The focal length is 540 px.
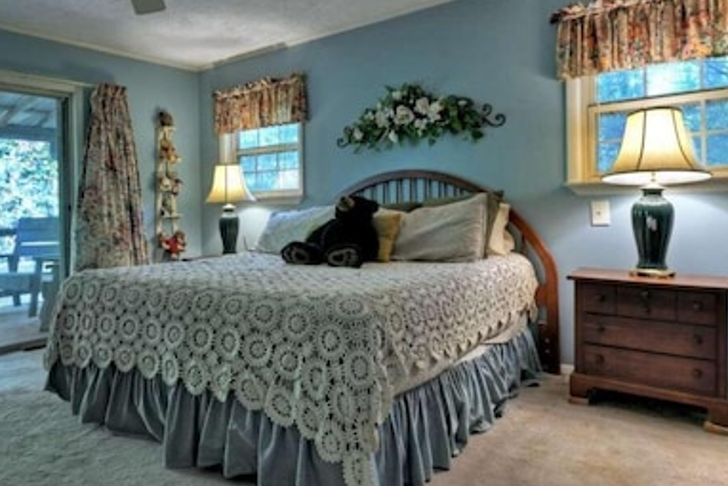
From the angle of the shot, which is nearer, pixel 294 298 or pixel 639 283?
pixel 294 298

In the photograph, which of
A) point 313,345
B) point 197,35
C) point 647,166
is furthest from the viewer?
point 197,35

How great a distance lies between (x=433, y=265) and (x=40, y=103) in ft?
11.6

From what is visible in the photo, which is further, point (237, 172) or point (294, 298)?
point (237, 172)

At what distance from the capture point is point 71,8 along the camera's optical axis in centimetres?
347

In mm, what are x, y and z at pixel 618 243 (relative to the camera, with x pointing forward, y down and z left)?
(3383, -17, -1426)

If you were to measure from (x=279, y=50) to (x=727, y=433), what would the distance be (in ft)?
13.1

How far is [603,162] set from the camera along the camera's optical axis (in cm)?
339

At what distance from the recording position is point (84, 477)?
213 centimetres

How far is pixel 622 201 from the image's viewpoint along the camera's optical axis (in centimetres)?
334

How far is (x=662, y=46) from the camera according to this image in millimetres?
3070

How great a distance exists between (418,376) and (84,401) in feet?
5.47

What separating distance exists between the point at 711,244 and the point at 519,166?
3.51 ft

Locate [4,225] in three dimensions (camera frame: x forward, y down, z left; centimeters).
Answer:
(392, -13, 287)

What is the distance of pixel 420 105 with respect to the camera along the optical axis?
392 centimetres

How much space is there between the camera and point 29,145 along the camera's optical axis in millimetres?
4075

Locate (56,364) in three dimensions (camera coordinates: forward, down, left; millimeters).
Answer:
(2686, 643, 1623)

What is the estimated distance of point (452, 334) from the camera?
7.95ft

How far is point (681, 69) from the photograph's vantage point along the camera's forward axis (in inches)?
125

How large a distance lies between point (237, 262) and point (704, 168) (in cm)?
247

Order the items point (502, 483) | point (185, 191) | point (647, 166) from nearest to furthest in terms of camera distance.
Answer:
point (502, 483), point (647, 166), point (185, 191)

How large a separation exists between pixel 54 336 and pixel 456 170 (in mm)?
2737

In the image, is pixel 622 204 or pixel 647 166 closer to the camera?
pixel 647 166
